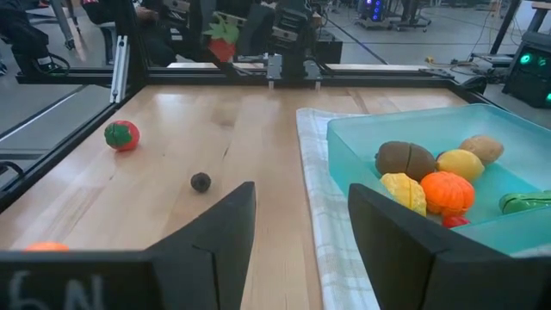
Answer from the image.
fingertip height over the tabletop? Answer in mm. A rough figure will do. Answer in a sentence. I'd estimate 148 mm.
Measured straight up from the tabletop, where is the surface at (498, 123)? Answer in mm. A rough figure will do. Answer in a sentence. It's 53 mm up.
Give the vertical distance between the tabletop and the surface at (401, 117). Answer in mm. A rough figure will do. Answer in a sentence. It's 63 mm up.
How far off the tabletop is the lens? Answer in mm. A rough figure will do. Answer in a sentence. The camera is at 223 mm.
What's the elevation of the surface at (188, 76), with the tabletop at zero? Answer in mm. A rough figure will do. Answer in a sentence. It's 18 mm up.
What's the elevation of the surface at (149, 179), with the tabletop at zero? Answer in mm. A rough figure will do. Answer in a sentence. Its height is 0 mm.
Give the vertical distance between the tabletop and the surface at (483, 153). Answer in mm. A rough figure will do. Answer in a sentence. It's 31 mm up.
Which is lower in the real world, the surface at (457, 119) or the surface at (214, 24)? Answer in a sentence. The surface at (457, 119) is lower.
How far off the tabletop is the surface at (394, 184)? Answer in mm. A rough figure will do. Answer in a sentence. Its height is 47 mm.
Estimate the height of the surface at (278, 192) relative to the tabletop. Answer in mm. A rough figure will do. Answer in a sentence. It's 0 mm up.
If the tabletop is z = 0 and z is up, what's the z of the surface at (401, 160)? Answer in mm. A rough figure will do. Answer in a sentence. Its height is 43 mm.
